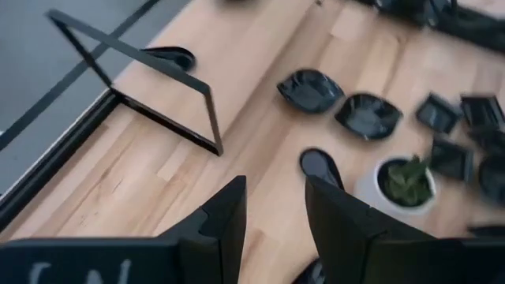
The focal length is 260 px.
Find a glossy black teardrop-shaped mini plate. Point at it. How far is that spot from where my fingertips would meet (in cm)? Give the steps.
Where the fingertips would meet: at (278, 189), depth ≈ 11.0 cm
Glossy black teardrop-shaped mini plate: at (367, 115), depth ≈ 40.0 cm
Ahead = object depth - fingertip depth = 40.0 - 11.0 = 29.0 cm
Right of the fingertips ≈ 16.7 cm
Down from the fingertips ≈ -6.5 cm
Straight-line distance = sqrt(ahead^2 + right^2 + down^2) = sqrt(29.0^2 + 16.7^2 + (-6.5)^2) = 34.1 cm
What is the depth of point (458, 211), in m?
0.370
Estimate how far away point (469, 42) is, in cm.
50.1
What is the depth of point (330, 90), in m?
0.416
